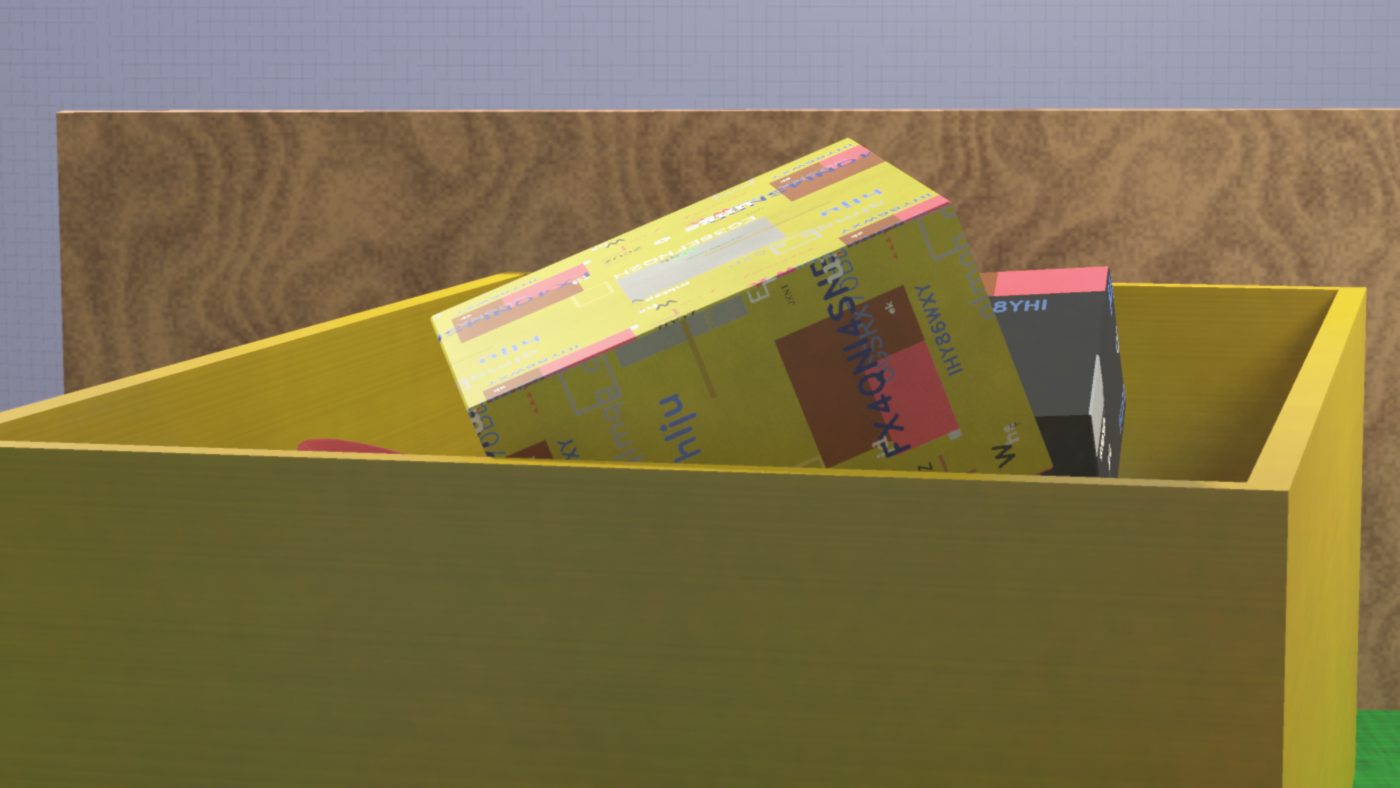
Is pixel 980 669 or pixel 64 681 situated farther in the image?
pixel 64 681

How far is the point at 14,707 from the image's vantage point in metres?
0.906

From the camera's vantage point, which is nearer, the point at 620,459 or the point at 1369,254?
the point at 620,459

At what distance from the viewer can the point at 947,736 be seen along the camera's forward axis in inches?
33.08

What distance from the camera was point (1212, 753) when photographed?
2.702ft

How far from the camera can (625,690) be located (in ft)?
2.824

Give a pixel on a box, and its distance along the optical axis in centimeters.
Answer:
[757, 337], 89.3 centimeters

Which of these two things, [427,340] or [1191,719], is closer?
[1191,719]

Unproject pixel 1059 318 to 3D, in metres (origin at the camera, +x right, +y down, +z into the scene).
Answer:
(0.128, -0.027, 1.110)

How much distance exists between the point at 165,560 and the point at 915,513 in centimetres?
21.8

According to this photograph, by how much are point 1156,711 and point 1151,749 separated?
0.010 meters

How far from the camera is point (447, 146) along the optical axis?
1512 millimetres

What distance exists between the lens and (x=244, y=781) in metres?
0.892

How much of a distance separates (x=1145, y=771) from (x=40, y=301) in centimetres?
425.2

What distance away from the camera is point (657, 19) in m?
4.565

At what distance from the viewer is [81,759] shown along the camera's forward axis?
0.903m

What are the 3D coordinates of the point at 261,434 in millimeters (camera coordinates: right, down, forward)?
(-162, 15, 1154)

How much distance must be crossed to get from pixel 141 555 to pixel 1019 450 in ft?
0.839
